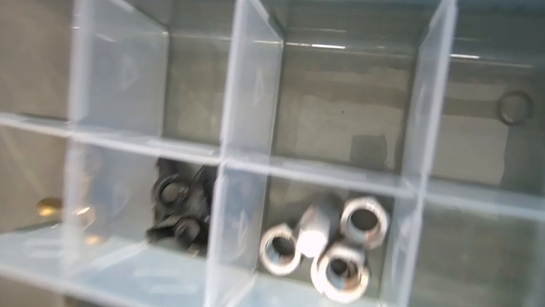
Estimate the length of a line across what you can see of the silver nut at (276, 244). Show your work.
Physical size ≈ 2.5 cm
Opposite edges: (271, 227), (285, 274)
Size in the image = sqrt((285 - 271)^2 + (274 - 227)^2) = 49 px
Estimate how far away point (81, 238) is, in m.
0.134
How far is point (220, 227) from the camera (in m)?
0.113
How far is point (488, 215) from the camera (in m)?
0.142
